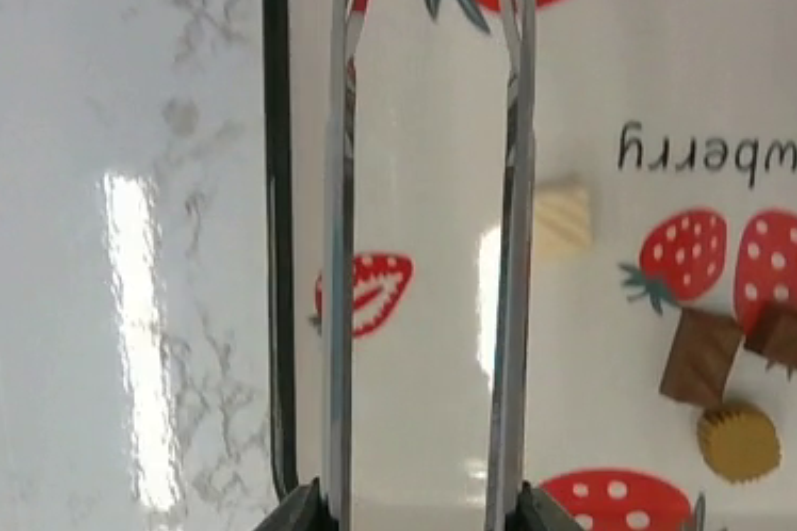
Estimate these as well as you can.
To set a sponge in the same half of the image as the brown square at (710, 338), should the robot put it in the left or right half?
(1) left (2) right
2
If I flick the brown square sideways toward whichever left-or-right border of the image is farthest, does it go left or right?
(1) right (2) left
2
